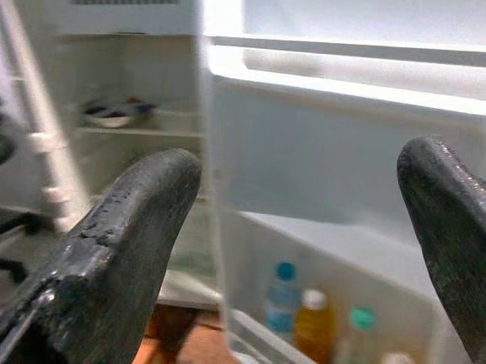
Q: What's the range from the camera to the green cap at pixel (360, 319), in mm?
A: 478 mm
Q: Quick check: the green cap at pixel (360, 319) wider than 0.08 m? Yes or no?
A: No
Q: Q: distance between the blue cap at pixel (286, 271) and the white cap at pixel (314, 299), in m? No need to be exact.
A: 0.06 m
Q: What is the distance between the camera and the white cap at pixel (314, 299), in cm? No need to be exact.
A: 52 cm
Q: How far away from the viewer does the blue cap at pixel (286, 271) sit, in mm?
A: 555 mm
